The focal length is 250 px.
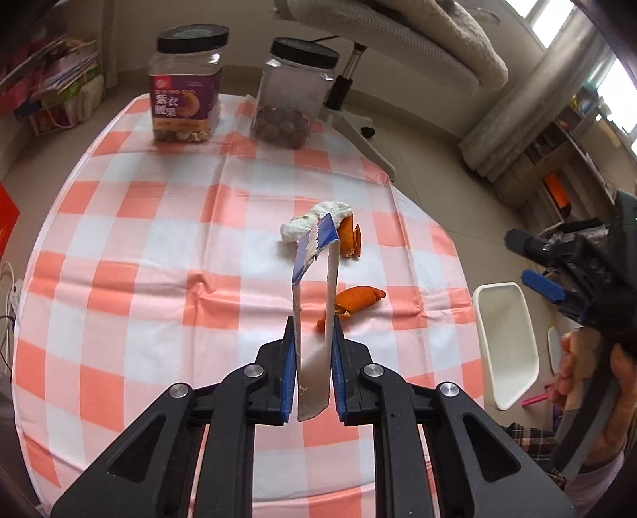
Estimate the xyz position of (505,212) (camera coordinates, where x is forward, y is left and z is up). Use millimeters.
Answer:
(1197, -1232, 332)

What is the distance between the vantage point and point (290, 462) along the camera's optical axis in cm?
16.7

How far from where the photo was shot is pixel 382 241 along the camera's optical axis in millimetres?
316

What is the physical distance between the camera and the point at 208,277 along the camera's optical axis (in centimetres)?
22.3

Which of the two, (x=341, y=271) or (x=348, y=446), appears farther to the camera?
(x=341, y=271)

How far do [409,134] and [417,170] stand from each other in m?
0.34

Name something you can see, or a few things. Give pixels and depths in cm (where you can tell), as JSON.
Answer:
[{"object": "flattened blue carton", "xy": [317, 303]}, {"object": "desk", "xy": [159, 247], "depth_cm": 21.9}]

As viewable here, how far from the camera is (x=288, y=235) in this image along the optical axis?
0.825 feet

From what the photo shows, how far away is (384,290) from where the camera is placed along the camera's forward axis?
0.28m

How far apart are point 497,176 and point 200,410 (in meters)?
1.73

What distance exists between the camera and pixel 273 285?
0.24m

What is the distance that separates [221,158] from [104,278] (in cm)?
21.3

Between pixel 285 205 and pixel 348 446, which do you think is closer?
pixel 348 446

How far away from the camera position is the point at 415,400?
2.64 inches

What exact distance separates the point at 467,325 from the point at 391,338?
0.15 metres

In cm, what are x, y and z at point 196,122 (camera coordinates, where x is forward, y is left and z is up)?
(26.7, 16.0, 19.2)

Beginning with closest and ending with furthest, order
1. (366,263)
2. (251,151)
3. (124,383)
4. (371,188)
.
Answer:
1. (124,383)
2. (366,263)
3. (251,151)
4. (371,188)

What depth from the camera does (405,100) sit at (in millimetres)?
1048
